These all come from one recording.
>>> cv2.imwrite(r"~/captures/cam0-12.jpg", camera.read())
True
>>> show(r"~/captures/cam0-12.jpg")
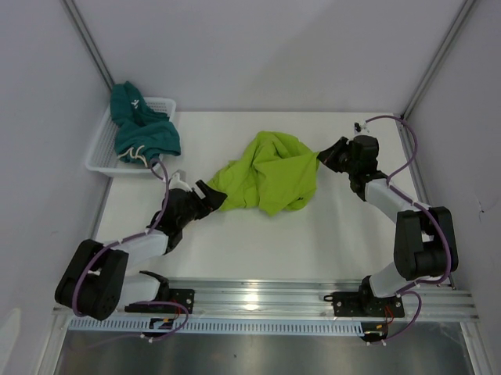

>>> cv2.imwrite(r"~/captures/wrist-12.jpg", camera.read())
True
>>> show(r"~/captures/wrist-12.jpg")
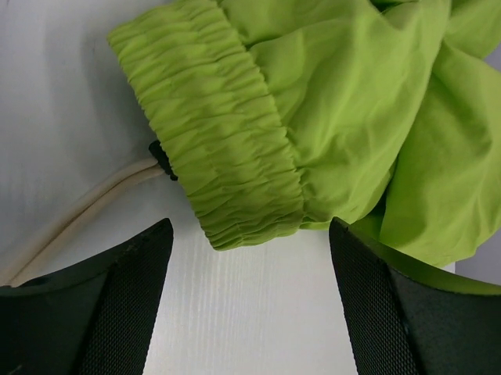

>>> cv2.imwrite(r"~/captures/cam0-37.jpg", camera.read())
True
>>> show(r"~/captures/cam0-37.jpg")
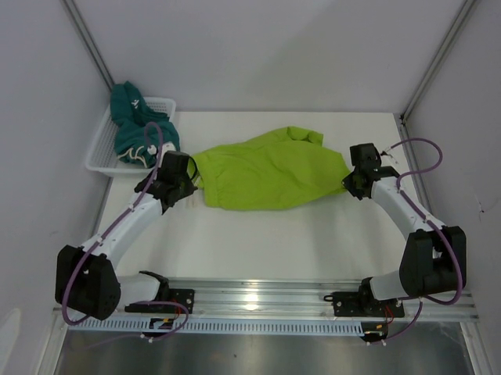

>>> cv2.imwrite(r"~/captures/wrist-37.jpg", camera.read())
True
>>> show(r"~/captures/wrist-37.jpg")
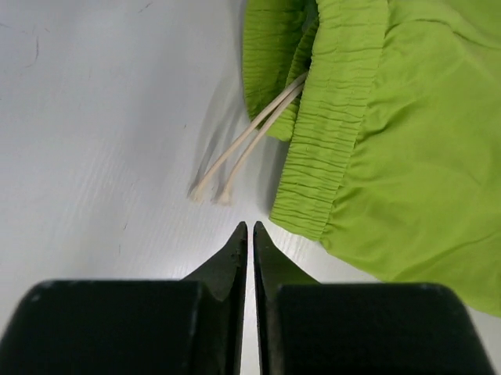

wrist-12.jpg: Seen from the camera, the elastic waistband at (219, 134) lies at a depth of 12.4 centimeters.
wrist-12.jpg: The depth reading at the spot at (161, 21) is 12.1 centimeters.
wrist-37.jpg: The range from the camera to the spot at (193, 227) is 26.0 centimeters.
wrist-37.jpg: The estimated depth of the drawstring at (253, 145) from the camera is 23.8 centimeters.
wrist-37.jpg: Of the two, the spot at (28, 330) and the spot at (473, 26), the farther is the spot at (473, 26).
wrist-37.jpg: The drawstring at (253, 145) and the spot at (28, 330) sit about 21.5 centimeters from each other.
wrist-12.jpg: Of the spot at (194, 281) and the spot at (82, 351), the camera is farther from the spot at (194, 281).
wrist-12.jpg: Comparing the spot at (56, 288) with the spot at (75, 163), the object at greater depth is the spot at (75, 163).
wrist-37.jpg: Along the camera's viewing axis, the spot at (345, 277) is 29.2 centimeters out.
